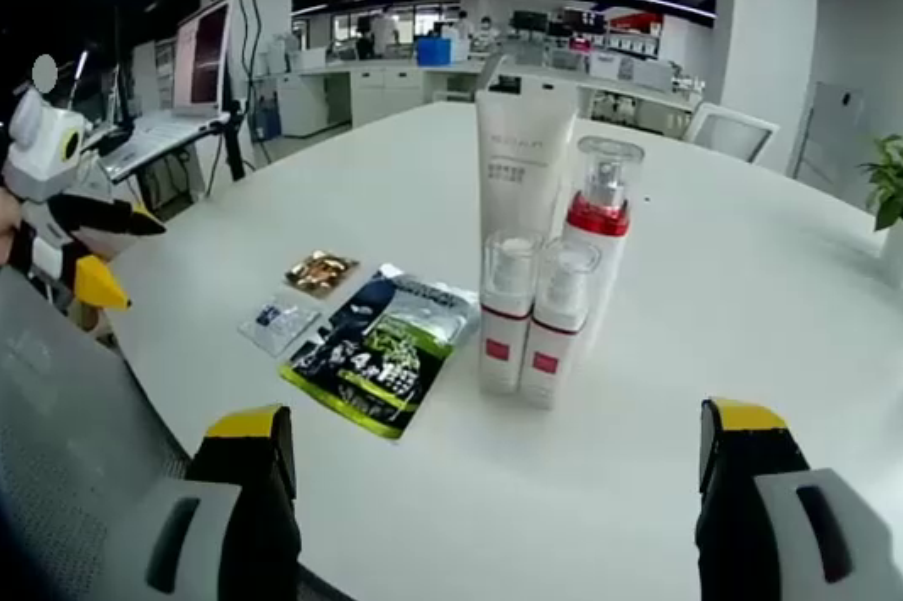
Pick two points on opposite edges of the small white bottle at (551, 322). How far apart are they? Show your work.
True size ≈ 2.7 cm
Edges: (532, 319), (581, 328)
Apparent size = √((581 - 532)² + (328 - 319)²) = 50 px
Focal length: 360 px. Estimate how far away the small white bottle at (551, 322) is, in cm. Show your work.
Depth = focal length × true size / apparent size = 360 × 2.7 / 50 = 19.4 cm
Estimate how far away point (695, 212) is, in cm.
53.4
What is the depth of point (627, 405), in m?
0.234
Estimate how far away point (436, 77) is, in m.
2.700
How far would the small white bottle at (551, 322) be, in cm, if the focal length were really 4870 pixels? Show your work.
Depth = focal length × true size / apparent size = 4870 × 2.7 / 50 = 263.0 cm
